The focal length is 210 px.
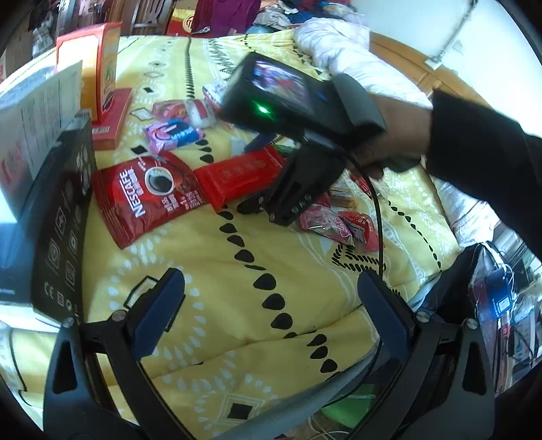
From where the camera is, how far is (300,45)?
847mm

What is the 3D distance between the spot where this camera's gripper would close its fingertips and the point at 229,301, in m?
0.05

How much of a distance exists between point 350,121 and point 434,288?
13.52 inches

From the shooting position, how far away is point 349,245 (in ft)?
0.80

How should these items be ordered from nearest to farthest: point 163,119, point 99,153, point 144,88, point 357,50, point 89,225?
1. point 89,225
2. point 99,153
3. point 163,119
4. point 144,88
5. point 357,50

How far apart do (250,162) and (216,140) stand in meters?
0.08

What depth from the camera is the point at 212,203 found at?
0.707 feet

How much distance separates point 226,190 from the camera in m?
0.22

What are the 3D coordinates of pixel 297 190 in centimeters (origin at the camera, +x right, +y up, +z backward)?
(2.6, 2.1, -17.4)

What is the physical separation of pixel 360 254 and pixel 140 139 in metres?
0.32

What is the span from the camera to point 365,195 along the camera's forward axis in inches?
13.47

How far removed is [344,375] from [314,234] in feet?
0.53

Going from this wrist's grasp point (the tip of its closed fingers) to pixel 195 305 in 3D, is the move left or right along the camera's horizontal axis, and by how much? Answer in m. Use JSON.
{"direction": "left", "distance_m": 0.054}

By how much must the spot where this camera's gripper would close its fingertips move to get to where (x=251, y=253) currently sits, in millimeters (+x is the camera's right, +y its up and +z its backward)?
(-15, 0, -62)

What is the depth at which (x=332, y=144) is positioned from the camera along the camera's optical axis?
138mm

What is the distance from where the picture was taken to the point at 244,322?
146 millimetres

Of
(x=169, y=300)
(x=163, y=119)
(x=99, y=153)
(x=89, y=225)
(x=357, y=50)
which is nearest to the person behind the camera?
(x=169, y=300)

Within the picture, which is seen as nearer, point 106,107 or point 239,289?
point 239,289

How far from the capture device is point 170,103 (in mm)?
262

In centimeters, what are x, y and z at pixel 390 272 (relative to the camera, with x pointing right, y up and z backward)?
(16.2, -7.6, -23.4)

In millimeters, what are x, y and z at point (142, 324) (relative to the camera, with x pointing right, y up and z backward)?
(-47, -41, -60)

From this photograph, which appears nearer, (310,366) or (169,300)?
(169,300)

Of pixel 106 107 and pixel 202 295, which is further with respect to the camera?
pixel 106 107

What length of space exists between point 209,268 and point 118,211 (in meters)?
0.10

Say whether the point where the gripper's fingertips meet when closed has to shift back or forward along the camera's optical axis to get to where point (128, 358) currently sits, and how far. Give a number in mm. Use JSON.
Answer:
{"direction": "back", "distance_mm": 89}

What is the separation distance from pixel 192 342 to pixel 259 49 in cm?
125.4

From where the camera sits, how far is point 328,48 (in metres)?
0.69
